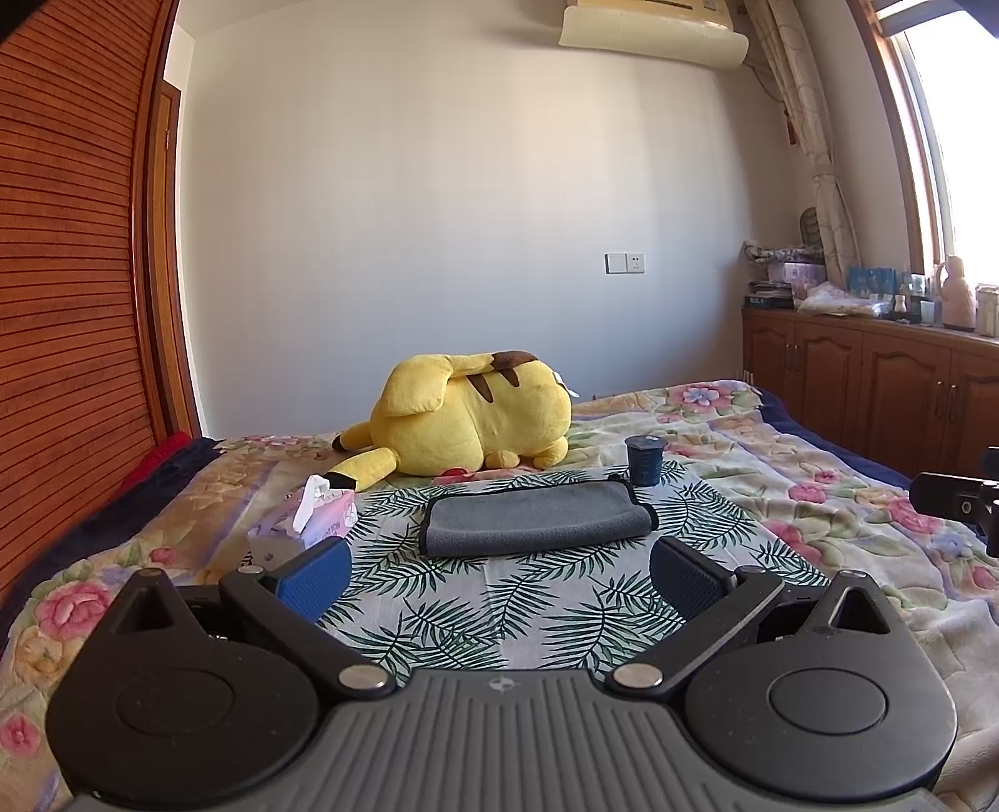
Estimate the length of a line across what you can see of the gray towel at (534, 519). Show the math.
Actual span ≈ 27.0 cm
Edges: (422, 533), (644, 507)
Span in the image = √((644 − 422)² + (533 − 507)²) = 224 px
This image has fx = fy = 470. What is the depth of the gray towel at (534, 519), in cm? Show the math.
Distance from the camera = focal length × actual span / span in the image = 470 × 27.0 / 224 = 56.7 cm
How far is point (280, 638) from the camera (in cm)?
6.6
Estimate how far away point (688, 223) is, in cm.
173.0
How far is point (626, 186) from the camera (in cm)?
167.4
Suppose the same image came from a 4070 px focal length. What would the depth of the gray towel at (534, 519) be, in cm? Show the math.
Distance from the camera = focal length × actual span / span in the image = 4070 × 27.0 / 224 = 490.6 cm
